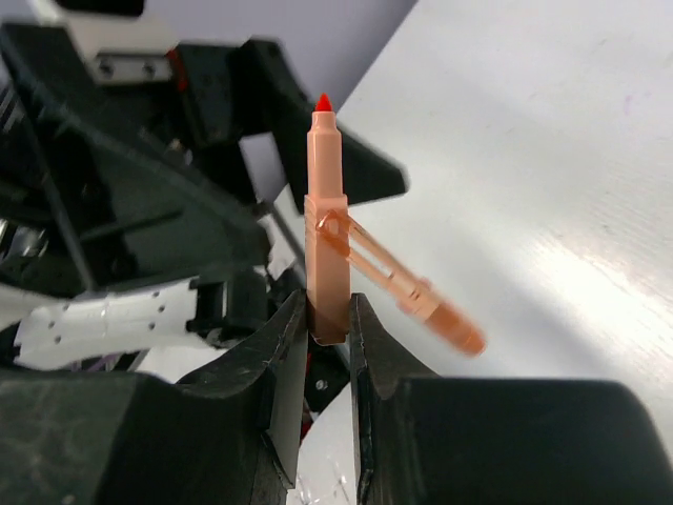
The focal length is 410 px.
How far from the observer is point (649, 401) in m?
0.272

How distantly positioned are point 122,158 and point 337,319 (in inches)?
3.82

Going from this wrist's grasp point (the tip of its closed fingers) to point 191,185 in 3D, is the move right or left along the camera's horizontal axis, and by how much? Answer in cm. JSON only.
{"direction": "left", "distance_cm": 4.4}

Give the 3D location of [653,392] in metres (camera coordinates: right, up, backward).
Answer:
(0.205, -0.096, -0.272)

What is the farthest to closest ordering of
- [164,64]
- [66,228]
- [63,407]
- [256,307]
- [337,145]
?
[256,307] → [164,64] → [66,228] → [337,145] → [63,407]

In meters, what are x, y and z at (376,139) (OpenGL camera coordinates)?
(0.042, 0.148, -0.556)

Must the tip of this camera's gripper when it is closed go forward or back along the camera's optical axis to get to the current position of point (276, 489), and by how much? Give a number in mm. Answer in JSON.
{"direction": "back", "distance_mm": 67}

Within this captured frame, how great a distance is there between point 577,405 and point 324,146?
0.348 feet

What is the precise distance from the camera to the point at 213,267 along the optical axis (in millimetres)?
141

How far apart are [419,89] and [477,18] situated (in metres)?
0.107

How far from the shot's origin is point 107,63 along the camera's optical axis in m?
0.180

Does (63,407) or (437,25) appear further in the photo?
(437,25)

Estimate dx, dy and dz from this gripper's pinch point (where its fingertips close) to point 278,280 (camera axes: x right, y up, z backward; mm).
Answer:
(-90, -25, -440)

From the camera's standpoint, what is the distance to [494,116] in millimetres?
435

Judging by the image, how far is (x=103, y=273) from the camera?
0.158 meters

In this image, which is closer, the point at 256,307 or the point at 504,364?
the point at 504,364

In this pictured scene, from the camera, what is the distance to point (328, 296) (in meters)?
0.131

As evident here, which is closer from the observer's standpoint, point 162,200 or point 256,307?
point 162,200

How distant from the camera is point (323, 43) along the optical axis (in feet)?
2.068

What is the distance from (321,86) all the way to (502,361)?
0.509m

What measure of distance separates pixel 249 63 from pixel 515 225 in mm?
272

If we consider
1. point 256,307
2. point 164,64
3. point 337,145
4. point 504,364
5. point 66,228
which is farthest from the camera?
point 256,307

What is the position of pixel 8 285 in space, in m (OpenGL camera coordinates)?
(-0.234, -0.025, -0.284)

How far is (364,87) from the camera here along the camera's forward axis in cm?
61.8

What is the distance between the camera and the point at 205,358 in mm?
669

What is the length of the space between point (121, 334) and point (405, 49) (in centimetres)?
50.7

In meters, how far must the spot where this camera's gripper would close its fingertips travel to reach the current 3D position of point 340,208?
0.039
